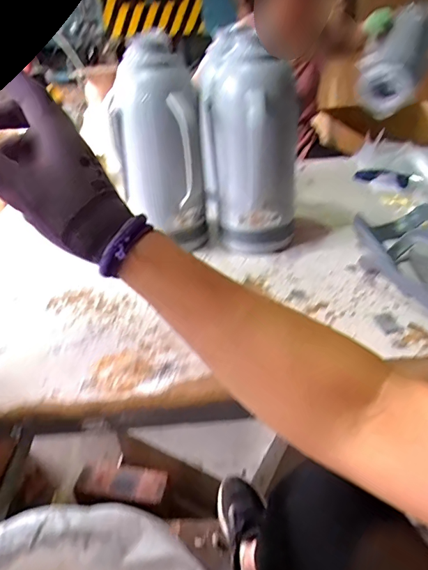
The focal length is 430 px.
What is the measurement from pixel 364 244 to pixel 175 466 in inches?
31.59

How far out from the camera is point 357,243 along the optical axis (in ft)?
2.889

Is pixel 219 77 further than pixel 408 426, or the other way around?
pixel 219 77

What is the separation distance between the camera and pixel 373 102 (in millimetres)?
1494

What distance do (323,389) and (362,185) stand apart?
0.970m

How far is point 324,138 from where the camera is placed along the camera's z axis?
1781 mm

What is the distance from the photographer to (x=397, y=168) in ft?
4.192

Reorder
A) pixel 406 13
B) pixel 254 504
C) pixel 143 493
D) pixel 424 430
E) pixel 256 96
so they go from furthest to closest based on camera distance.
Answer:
pixel 406 13 → pixel 143 493 → pixel 254 504 → pixel 256 96 → pixel 424 430

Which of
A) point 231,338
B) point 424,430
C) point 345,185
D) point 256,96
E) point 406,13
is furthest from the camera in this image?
point 406,13

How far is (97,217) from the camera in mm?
293

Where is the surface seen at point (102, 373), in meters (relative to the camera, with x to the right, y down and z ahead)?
(-0.155, 0.122, 0.599)

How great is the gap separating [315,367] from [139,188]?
0.634 meters

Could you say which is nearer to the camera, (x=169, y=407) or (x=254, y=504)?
(x=169, y=407)

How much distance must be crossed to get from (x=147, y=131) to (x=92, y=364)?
1.360ft

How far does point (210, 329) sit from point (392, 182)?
3.086 ft

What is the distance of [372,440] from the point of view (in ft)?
0.918

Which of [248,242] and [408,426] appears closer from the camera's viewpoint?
[408,426]

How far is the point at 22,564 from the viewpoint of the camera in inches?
24.63

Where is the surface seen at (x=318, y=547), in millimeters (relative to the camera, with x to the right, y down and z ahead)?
(115, 290, 478)

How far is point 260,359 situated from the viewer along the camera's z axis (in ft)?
0.996

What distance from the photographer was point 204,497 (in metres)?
1.166

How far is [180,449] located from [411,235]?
0.726m

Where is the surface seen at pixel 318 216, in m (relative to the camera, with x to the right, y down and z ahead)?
(0.255, -0.168, 1.058)
